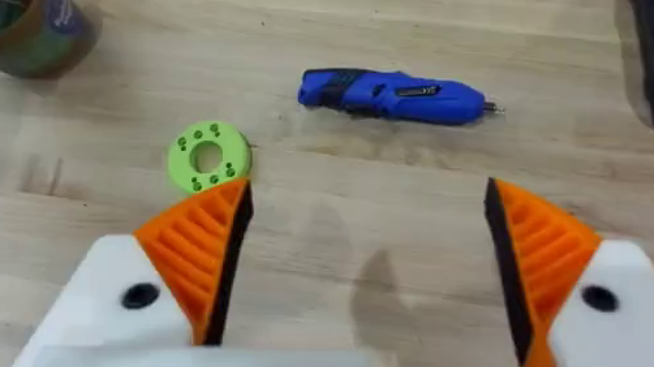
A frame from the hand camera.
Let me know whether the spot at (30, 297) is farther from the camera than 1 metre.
no
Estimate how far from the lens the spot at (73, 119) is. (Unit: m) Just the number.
0.592
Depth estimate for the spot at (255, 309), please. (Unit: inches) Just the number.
20.1
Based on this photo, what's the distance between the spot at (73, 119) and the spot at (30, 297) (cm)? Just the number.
20.7
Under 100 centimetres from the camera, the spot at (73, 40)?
yes
